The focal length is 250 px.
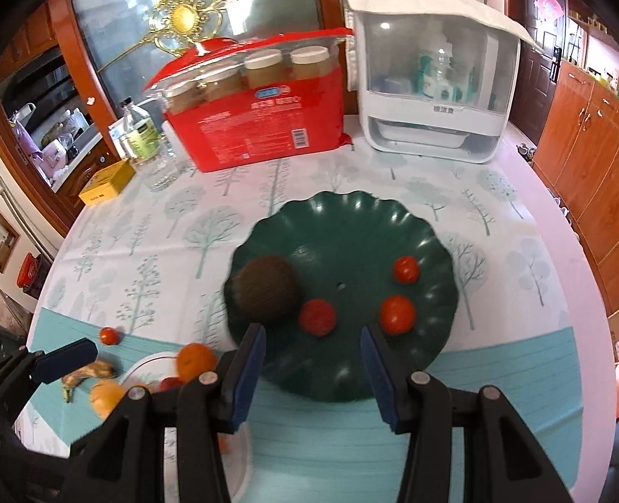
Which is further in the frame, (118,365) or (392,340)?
(118,365)

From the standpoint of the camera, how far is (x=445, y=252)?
0.240 metres

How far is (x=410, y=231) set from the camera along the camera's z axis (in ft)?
0.891

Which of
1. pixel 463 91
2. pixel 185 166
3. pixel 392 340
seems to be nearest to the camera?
pixel 392 340

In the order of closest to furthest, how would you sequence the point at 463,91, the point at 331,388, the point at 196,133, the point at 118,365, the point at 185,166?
the point at 331,388 → the point at 118,365 → the point at 463,91 → the point at 196,133 → the point at 185,166

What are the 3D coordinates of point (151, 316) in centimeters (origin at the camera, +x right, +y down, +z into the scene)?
(-20.9, 8.3, 27.6)

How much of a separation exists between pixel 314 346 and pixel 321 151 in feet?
1.094

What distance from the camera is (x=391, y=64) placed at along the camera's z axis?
279 mm

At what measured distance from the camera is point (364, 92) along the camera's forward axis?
12.39 inches

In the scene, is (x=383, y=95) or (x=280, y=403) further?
(x=383, y=95)

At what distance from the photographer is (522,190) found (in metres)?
0.316

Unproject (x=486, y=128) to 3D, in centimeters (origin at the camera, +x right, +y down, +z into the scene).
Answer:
(27.8, -19.9, 28.8)

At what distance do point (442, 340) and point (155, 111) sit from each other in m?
0.721

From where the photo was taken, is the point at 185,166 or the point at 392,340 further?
the point at 185,166

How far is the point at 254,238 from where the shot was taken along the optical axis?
11.60 inches

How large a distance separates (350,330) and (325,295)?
0.147ft

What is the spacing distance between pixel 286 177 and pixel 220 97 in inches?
6.67

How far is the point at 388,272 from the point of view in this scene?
0.259m

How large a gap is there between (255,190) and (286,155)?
0.095 meters

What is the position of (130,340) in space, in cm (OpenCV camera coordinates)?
(-24.1, 11.6, 25.9)

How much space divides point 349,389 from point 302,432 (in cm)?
6.3

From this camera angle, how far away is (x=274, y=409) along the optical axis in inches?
7.87

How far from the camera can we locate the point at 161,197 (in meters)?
0.429
